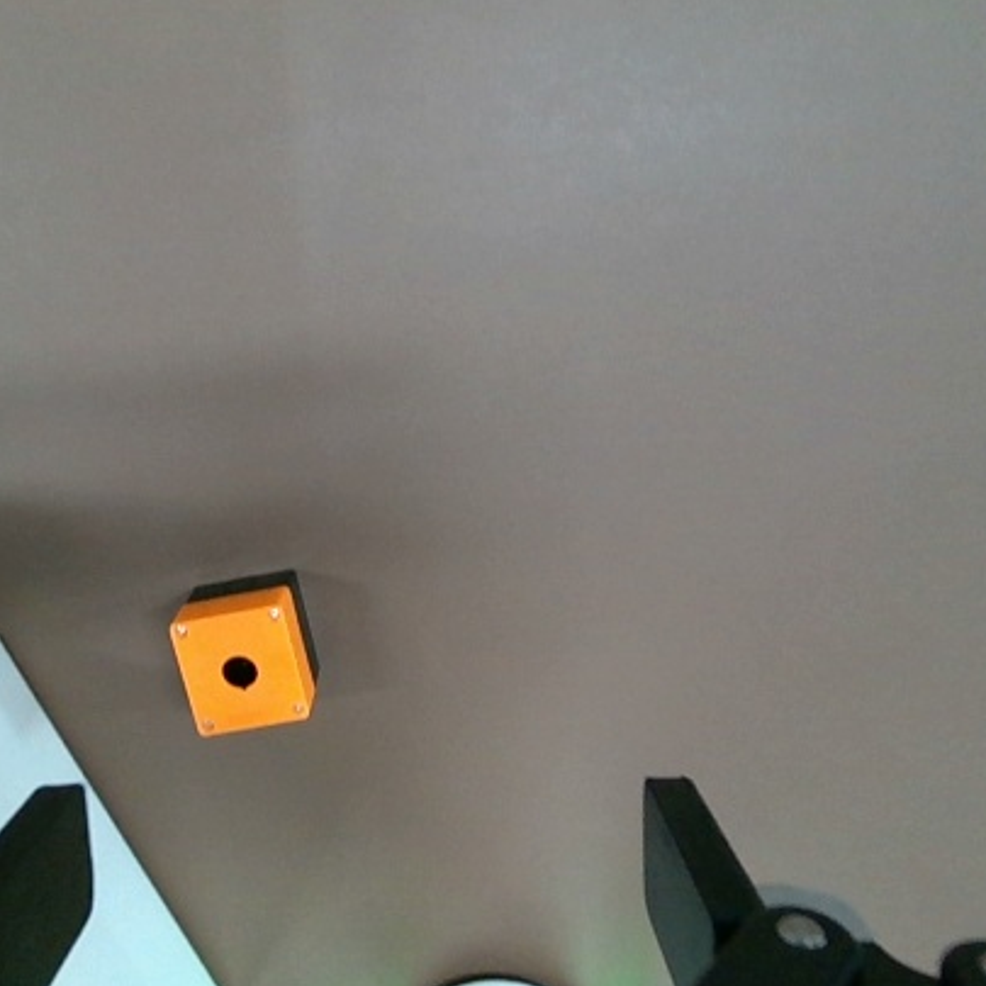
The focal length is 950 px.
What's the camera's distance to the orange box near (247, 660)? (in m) Approximately 0.596 m.
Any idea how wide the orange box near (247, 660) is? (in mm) 81 mm, roughly.
